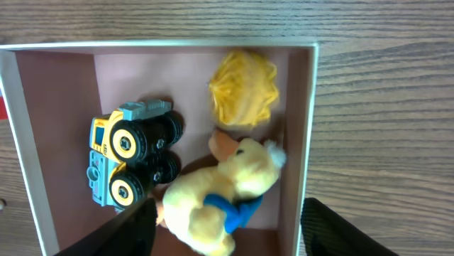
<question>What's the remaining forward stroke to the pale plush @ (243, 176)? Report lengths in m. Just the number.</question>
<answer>0.082</answer>
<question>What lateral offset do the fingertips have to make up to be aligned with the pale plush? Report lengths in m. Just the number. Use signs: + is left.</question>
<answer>-0.015</answer>
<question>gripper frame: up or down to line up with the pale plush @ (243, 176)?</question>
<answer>down</answer>
